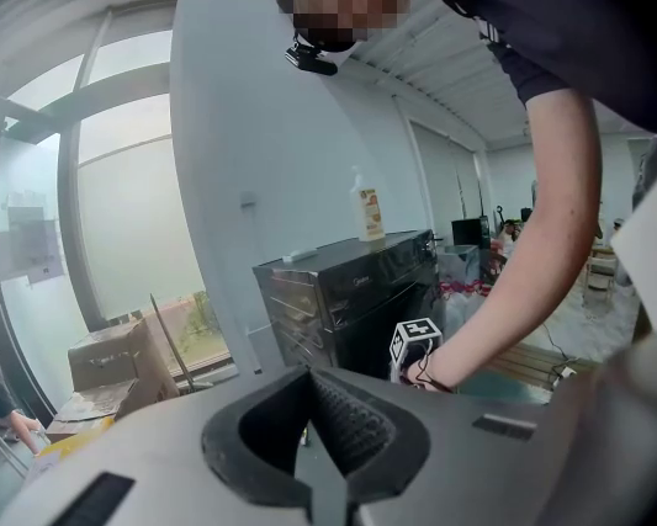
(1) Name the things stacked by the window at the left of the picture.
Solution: Cardboard boxes
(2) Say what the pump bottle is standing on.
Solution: The pump bottle is standing on top of the black appliance.
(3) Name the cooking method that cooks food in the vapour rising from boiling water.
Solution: Steaming
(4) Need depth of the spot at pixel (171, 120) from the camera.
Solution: about 759 millimetres
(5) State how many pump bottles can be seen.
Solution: There is one pump bottle.
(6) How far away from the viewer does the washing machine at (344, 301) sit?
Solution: about 409 millimetres
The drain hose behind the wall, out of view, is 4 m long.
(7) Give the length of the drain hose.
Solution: 4 m
